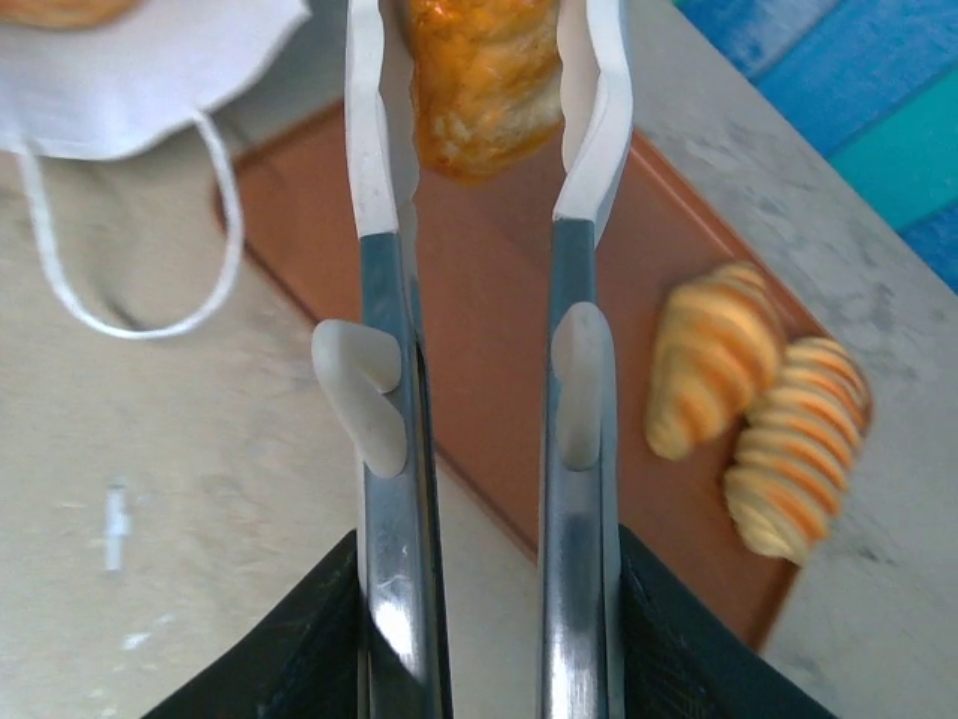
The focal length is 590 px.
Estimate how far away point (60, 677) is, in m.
0.218
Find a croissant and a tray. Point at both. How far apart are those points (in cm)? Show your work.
Croissant: at (720, 340), depth ≈ 33.0 cm
Tray: at (484, 235), depth ≈ 34.7 cm
Gap in the image plane ≈ 14.7 cm
Depth gap = 34.7 - 33.0 = 1.7 cm
Straight-line distance = √(gap in the image plane² + depth gap²) = √(14.7² + 1.7²) = 14.8 cm
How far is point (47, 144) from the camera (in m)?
0.254
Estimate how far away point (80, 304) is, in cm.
26.1
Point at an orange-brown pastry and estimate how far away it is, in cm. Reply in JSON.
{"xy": [484, 53], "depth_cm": 13.6}
